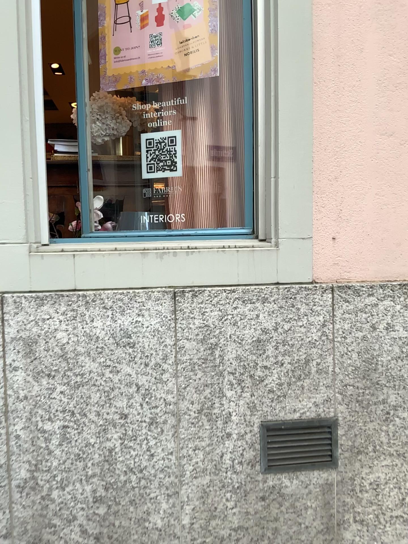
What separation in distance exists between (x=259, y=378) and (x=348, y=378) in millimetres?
361

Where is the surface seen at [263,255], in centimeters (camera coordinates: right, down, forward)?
(24, -4, 177)

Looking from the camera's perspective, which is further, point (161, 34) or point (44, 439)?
point (161, 34)

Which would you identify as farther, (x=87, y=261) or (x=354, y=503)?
(x=354, y=503)

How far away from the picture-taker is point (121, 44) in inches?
84.5

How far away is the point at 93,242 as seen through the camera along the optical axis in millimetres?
1747

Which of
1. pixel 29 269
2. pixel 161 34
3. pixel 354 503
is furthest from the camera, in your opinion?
pixel 161 34

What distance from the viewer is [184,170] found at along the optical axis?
222cm

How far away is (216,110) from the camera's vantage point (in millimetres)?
2227

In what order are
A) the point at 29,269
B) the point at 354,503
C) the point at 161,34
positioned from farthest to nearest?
the point at 161,34 > the point at 354,503 > the point at 29,269

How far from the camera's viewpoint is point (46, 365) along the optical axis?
1.68 metres

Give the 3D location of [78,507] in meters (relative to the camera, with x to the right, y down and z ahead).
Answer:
(-0.47, 0.91, 1.70)

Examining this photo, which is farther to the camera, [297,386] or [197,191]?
[197,191]

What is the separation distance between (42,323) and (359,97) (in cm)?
149

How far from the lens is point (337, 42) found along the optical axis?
68.9 inches

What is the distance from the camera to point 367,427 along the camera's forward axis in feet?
5.96

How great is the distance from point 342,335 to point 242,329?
402 mm

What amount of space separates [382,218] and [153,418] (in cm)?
119

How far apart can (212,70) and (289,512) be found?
190 centimetres

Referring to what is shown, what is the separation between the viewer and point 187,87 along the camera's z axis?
2.26 meters

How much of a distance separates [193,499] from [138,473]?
0.24 m

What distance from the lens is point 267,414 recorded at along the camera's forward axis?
1771mm

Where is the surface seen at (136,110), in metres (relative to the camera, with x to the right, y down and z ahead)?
(-0.33, -0.76, 2.22)
